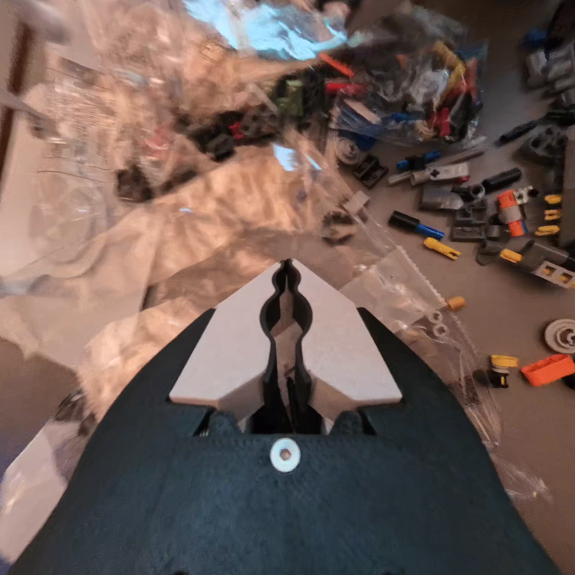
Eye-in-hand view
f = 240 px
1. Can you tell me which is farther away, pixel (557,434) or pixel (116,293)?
pixel (116,293)
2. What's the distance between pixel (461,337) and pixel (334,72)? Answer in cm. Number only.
17
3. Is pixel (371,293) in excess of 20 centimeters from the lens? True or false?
False.
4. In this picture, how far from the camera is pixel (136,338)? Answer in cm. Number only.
16
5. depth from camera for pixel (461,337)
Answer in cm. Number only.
15
